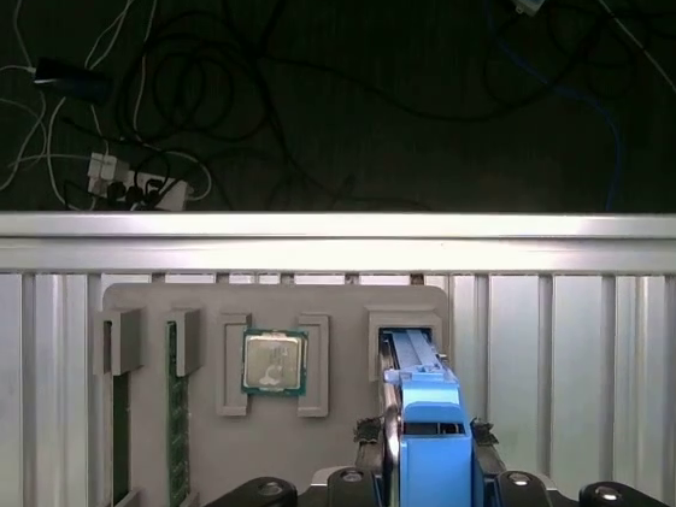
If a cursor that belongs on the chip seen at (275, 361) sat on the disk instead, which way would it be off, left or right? right
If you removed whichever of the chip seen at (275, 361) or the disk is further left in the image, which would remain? the disk
